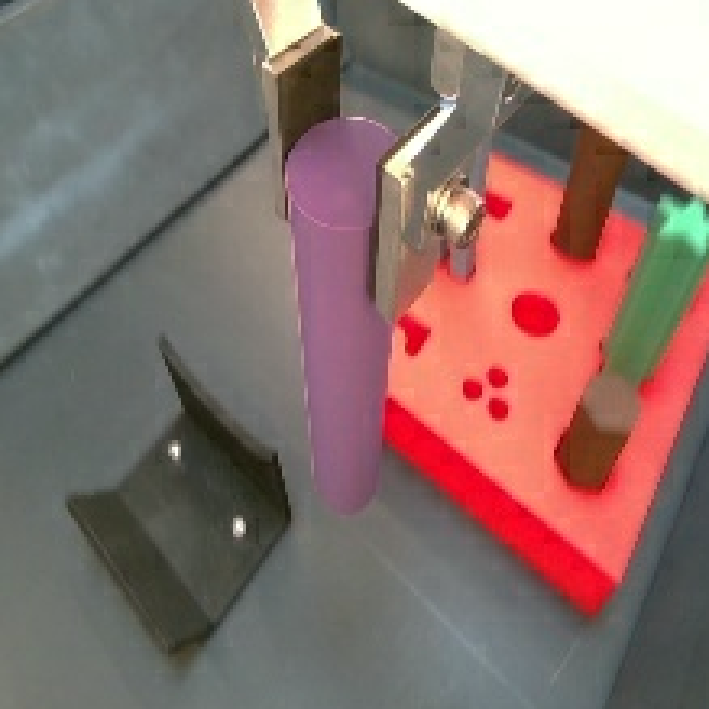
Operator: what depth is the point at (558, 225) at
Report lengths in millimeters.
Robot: 414 millimeters
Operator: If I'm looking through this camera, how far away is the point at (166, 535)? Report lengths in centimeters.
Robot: 36.4 centimeters
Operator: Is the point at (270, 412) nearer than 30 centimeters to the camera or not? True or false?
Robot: false
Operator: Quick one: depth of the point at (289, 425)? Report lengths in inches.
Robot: 16.3 inches
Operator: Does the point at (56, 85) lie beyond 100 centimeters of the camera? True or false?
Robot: false
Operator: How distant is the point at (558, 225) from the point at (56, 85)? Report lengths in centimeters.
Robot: 48.8 centimeters
